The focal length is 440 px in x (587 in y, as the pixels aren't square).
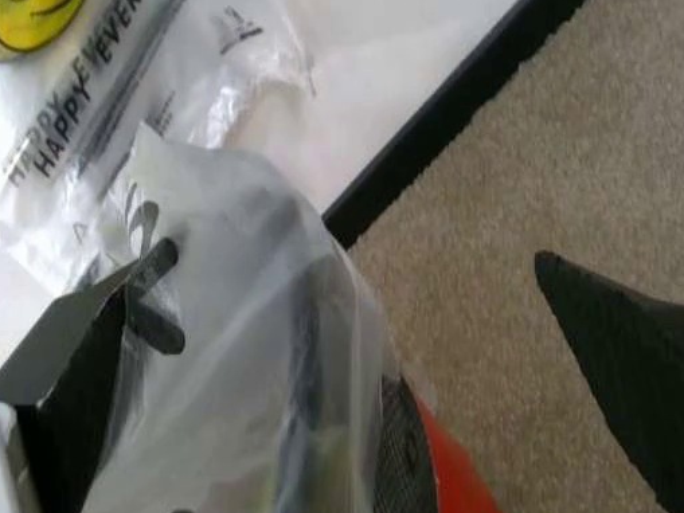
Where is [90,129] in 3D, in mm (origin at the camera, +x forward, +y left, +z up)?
(332, 202, 76)

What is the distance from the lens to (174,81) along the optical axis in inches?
13.97

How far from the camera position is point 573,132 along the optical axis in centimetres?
40.6

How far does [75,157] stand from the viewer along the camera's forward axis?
13.11 inches

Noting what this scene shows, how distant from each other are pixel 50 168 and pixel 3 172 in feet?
0.116

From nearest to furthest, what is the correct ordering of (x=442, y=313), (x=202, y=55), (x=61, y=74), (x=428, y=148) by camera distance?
(x=61, y=74) → (x=202, y=55) → (x=442, y=313) → (x=428, y=148)

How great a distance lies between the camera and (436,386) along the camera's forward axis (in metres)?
0.390

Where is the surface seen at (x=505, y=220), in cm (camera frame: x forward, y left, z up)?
(41.2, -14.9, 2.4)

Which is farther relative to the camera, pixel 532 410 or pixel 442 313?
pixel 442 313

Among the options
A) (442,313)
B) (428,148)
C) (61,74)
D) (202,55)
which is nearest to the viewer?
(61,74)

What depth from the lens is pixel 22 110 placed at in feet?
1.007

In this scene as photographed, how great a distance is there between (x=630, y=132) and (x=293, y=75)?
0.912 feet

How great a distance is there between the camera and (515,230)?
0.404 m

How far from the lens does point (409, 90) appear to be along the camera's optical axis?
0.448 m

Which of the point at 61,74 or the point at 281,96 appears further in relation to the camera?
the point at 281,96

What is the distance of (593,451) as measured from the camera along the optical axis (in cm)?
30.1

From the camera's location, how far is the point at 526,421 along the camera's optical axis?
1.097ft

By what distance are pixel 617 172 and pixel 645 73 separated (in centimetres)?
7.5

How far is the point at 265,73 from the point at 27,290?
1.045 feet

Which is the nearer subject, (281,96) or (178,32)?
(178,32)

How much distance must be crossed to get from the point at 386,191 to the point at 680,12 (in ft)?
0.905

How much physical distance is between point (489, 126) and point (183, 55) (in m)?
0.305

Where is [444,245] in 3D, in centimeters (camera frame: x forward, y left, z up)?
(44.3, -10.0, 0.9)
